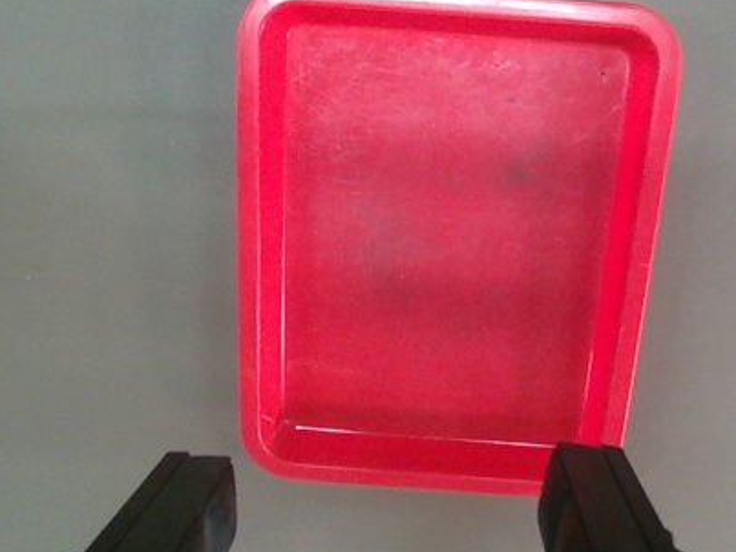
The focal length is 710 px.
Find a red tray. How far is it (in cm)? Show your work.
Pixel: (453, 152)
Opposite edges: (240, 225), (650, 254)
Apparent size = √((650 − 240)² + (254 − 225)²) = 411 px
Physical size ≈ 26.2 cm
Distance = focal length × physical size ÷ apparent size = 710 × 26.2 ÷ 411 = 45.3 cm
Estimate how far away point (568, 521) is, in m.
0.15
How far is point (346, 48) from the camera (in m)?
0.45
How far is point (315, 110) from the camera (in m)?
0.46
